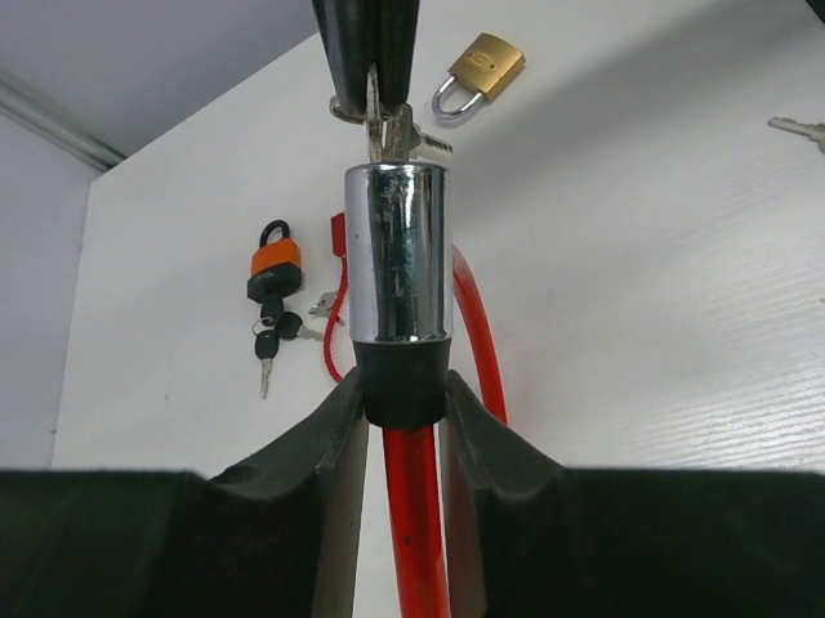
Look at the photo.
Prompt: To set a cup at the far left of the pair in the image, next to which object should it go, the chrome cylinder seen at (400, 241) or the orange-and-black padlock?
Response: The orange-and-black padlock.

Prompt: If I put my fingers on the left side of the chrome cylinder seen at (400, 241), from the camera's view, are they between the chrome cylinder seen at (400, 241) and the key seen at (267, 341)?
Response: Yes.

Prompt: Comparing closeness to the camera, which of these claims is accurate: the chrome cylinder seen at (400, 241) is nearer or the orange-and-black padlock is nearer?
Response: The chrome cylinder is nearer.

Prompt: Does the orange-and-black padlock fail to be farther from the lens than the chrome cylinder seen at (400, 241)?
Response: No.

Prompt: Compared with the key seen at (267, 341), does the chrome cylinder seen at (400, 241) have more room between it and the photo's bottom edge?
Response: Yes.

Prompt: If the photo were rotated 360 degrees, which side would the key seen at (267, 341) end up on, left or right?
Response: Left.

